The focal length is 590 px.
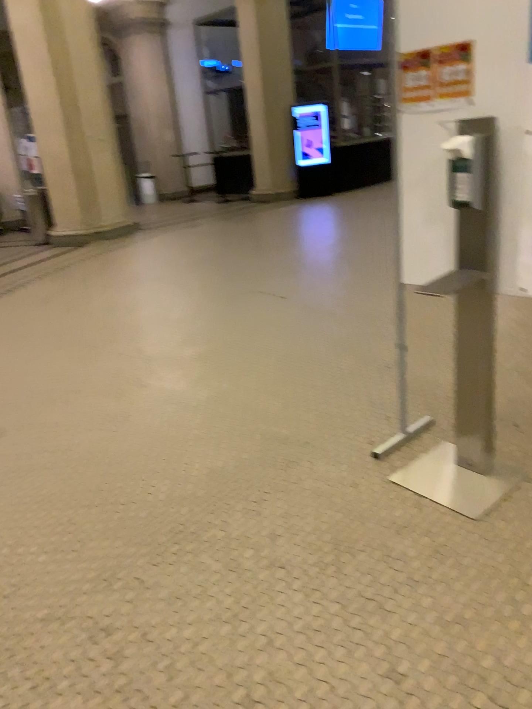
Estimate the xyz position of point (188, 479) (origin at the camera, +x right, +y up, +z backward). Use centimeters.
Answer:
(-33, -58, -256)

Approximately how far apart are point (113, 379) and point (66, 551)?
5.48ft

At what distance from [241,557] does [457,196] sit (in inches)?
57.2

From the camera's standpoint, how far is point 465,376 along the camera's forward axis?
2.19 m

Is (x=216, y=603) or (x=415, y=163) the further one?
(x=415, y=163)

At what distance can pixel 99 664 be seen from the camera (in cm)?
168

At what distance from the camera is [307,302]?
484 cm

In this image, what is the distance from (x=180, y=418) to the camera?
123 inches

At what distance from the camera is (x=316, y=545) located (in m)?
2.06

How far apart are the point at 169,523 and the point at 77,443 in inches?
37.0

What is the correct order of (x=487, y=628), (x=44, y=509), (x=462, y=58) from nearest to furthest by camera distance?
(x=487, y=628)
(x=462, y=58)
(x=44, y=509)

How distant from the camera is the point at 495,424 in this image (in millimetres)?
2744

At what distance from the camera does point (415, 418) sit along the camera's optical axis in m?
2.86

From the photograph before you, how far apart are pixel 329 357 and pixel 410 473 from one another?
55.0 inches

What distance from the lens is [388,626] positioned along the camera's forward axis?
1699 millimetres

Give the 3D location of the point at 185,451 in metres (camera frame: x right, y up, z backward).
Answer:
(-0.38, -0.50, -2.80)

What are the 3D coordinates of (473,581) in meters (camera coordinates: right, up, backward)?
(0.65, -0.73, -1.82)

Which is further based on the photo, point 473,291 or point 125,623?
point 473,291

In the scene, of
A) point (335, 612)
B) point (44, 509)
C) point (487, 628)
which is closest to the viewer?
point (487, 628)

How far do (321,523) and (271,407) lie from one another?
1033 mm

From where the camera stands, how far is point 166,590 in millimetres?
1930

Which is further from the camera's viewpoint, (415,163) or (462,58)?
(415,163)

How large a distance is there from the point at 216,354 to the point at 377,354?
1066 mm
